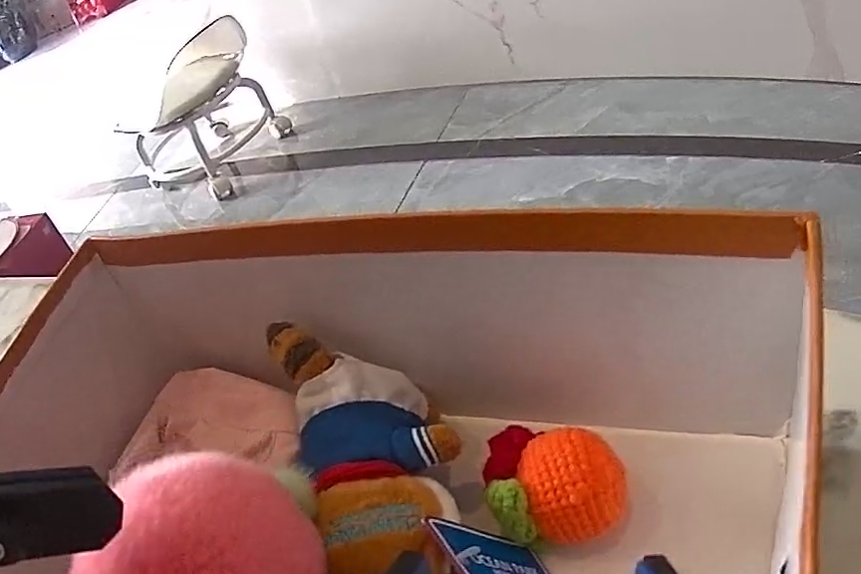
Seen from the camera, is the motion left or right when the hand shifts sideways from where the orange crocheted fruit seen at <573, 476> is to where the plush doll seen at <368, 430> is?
left
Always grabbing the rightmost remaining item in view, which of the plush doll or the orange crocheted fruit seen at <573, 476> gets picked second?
the plush doll
